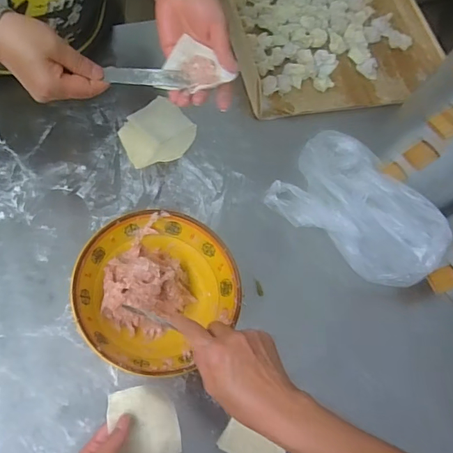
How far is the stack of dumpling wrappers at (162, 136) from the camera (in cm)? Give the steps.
Opposite edges: (128, 159), (189, 118)
True size ~ 11.4 cm
Size in pixels = sqrt((189 - 128)**2 + (159 - 118)**2) = 73 px
Focal length ~ 430 px
Distance from the camera = focal length * true size / size in pixels = 430 * 11.4 / 73 = 67.2 cm
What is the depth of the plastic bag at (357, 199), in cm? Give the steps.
Opposite edges: (298, 159), (439, 267)
True size ~ 26.0 cm
Size in pixels = sqrt((439 - 298)**2 + (267 - 159)**2) = 178 px
Distance from the camera = focal length * true size / size in pixels = 430 * 26.0 / 178 = 62.8 cm
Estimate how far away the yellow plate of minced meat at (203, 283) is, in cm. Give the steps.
Opposite edges: (69, 294), (242, 294)
True size ~ 22.3 cm
Size in pixels = 242 - 69 = 173 px
Distance from the camera = focal length * true size / size in pixels = 430 * 22.3 / 173 = 55.4 cm
